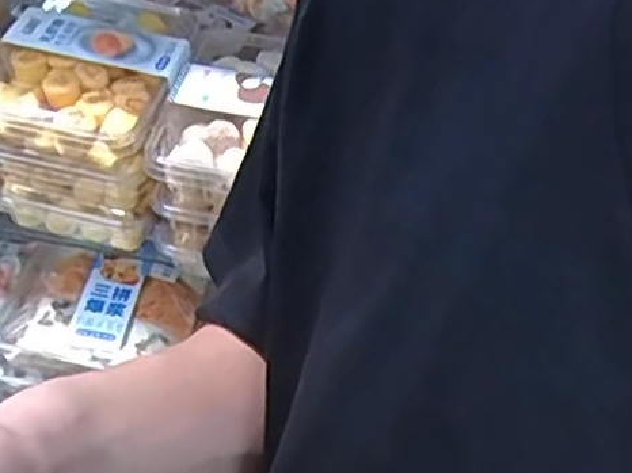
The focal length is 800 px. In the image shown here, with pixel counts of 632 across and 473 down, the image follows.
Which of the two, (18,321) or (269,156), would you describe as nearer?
(269,156)

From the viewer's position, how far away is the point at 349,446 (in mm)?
285

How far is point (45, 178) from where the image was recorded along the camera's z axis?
29.43 inches

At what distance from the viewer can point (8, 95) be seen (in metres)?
0.719

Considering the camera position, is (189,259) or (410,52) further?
(189,259)

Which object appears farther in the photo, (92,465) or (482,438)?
(92,465)

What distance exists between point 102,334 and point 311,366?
569mm

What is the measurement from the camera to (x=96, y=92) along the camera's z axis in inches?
28.50

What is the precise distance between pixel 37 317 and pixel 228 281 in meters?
0.466

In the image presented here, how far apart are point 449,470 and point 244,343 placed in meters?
0.176

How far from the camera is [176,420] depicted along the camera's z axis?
0.333m

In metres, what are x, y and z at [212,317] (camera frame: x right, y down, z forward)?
(-0.056, 0.044, 0.432)

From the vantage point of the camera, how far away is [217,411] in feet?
1.180

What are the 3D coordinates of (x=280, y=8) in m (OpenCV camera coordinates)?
(-0.068, -0.428, 1.489)

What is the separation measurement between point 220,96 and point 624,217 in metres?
0.556

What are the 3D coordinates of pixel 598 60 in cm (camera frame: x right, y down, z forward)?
(7.5, -4.7, 21.3)

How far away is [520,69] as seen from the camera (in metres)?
0.239

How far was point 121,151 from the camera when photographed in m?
0.686

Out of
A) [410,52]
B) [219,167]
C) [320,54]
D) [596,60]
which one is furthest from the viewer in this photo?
[219,167]

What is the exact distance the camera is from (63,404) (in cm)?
27.8

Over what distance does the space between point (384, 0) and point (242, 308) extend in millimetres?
184

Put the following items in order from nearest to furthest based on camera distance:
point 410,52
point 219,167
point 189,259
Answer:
point 410,52
point 219,167
point 189,259

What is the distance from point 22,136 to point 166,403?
1.474 ft
